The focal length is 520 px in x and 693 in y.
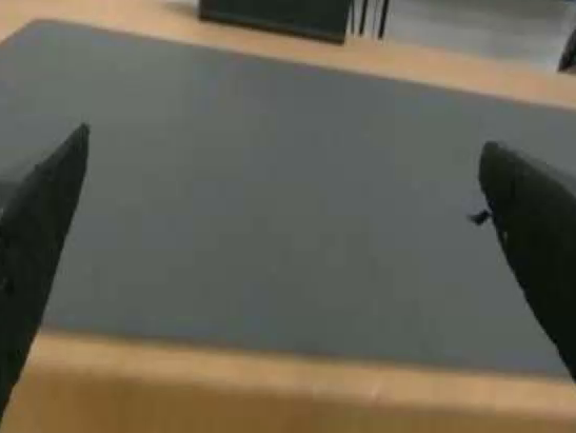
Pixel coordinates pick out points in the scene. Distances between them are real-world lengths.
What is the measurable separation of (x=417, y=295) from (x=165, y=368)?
11.6 centimetres

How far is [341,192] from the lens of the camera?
0.30 m

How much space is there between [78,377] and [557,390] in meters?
0.18

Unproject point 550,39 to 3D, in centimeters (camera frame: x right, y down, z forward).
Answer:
(159.6, -81.7, 321.3)

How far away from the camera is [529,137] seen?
1.553 ft

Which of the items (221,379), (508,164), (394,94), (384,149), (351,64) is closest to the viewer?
(508,164)

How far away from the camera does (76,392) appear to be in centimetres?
17.2

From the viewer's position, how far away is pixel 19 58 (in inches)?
14.93

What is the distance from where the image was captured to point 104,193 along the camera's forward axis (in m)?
0.25

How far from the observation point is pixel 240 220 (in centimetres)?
25.4

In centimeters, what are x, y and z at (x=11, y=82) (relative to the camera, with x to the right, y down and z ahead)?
(-19.3, -6.9, 33.5)

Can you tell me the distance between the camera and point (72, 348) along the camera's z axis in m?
0.17

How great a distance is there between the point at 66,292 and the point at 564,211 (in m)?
0.16

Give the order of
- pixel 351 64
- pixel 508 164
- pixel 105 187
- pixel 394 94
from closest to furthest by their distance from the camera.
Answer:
pixel 508 164, pixel 105 187, pixel 394 94, pixel 351 64

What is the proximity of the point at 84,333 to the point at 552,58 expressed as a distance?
11.798 ft

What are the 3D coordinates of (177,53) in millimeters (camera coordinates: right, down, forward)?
(-109, -120, 486)

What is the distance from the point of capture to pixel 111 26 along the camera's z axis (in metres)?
0.54

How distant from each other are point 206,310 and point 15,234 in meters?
0.11

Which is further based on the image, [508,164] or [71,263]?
[71,263]

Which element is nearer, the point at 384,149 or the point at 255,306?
the point at 255,306

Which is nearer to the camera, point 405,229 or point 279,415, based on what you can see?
point 279,415

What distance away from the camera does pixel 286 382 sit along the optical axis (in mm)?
187

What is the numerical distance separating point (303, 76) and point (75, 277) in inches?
13.58
